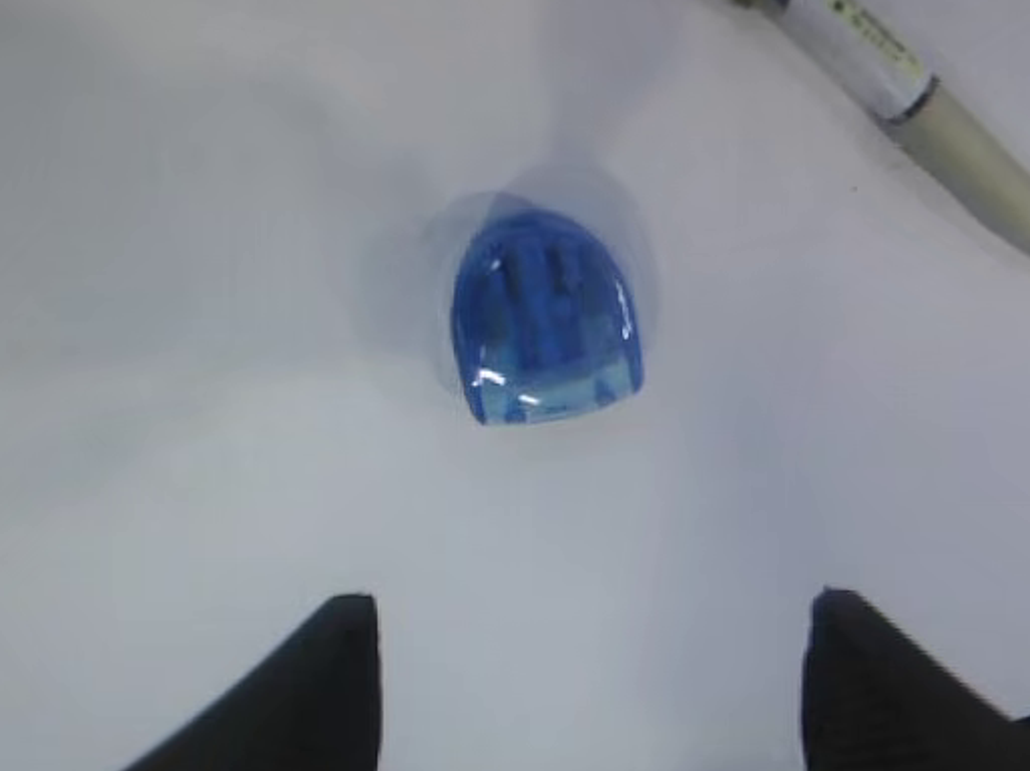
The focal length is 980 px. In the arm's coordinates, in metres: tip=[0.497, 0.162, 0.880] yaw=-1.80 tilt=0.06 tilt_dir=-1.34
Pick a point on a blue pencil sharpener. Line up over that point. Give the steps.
Blue pencil sharpener: at (545, 316)
Spot straight below the gripper: (568, 427)
Offset right in the image ≈ -0.004 m
Offset up in the image ≈ 0.024 m
Image right, in the arm's axes = (cos(yaw), sin(yaw)) = (cos(-1.80), sin(-1.80)) = (-0.227, -0.974)
Image up, in the arm's axes = (-sin(yaw), cos(yaw)) = (0.974, -0.227)
Move = offset right * image right + offset up * image up = -0.004 * (-0.227, -0.974) + 0.024 * (0.974, -0.227) = (0.024, -0.002) m
New position = tip + move = (0.497, 0.162) + (0.024, -0.002) = (0.521, 0.160) m
Length of the move = sqrt(0.024^2 + (-0.002)^2) = 0.024 m
Lined up already (within 0.02 m)? 0.024 >= 0.02, so no
